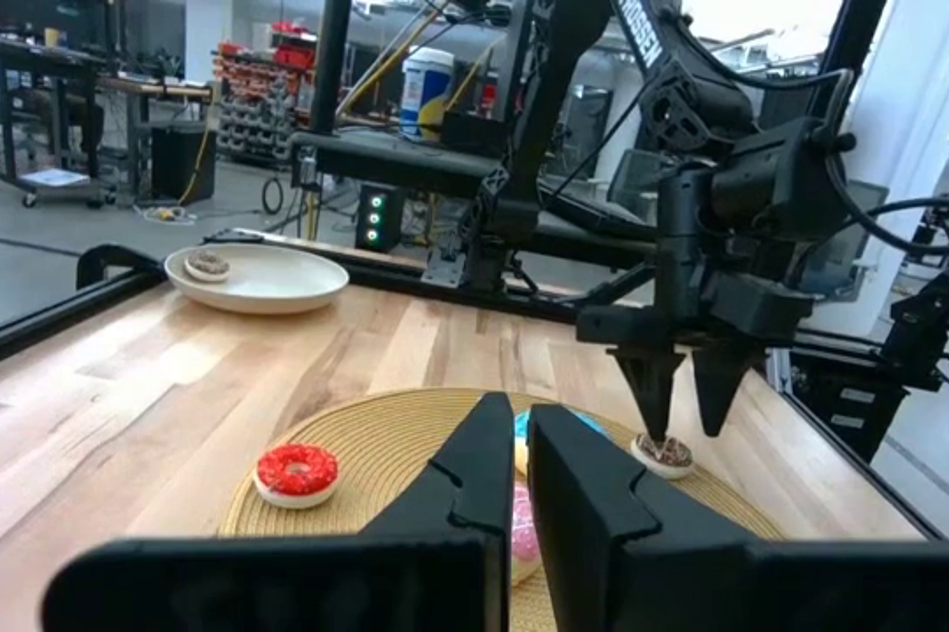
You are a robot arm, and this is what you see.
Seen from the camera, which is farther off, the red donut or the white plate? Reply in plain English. Of the pair the red donut and the white plate, the one farther out is the white plate.
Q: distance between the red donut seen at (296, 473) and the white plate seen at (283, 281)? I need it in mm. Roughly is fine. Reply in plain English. The actual distance between the red donut seen at (296, 473) and the white plate seen at (283, 281) is close to 391 mm.
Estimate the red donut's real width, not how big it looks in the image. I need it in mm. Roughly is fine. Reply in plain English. The width of the red donut is 45 mm.
